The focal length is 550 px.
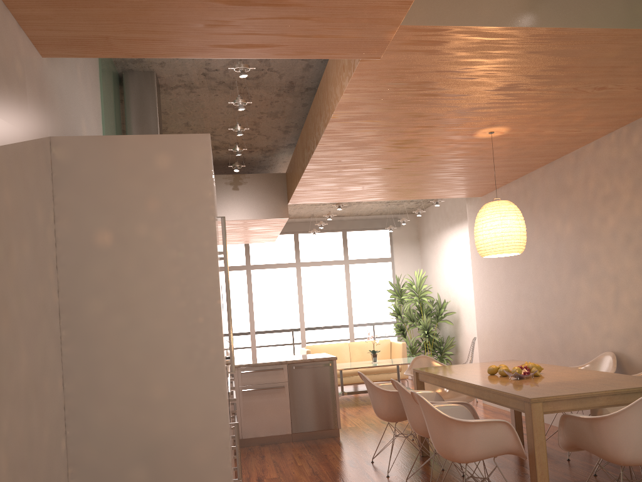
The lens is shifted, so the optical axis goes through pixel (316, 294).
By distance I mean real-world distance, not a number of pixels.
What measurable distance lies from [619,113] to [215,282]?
3.61m

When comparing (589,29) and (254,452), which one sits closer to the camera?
(589,29)

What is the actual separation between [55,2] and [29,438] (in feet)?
5.35

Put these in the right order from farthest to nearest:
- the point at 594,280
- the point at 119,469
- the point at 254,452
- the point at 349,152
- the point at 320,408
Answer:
the point at 320,408 > the point at 254,452 > the point at 594,280 > the point at 349,152 > the point at 119,469

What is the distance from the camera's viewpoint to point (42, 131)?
7.95 feet

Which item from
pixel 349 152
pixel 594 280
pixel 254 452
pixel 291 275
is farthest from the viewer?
pixel 291 275

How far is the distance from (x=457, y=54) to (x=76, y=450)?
9.39 feet

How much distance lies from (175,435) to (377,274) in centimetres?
936

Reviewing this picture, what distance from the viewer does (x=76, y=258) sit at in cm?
252

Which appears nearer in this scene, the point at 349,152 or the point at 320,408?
the point at 349,152

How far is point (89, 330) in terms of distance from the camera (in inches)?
99.0

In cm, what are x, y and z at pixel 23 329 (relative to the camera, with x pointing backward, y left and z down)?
(-205, 109, 13)

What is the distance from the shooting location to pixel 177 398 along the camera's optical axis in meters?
2.56

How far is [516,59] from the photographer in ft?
10.7

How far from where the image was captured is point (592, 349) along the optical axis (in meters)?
5.30

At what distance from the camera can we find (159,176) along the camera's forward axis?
2597 millimetres

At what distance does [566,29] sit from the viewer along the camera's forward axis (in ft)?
9.64

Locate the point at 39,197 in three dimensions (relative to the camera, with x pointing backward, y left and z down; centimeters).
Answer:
(-233, 117, -41)

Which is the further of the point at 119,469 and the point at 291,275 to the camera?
the point at 291,275

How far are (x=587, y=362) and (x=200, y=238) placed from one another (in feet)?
14.2

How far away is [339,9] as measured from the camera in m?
2.27

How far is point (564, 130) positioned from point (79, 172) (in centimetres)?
394

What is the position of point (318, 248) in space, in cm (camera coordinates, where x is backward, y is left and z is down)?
(-1148, -3, -95)
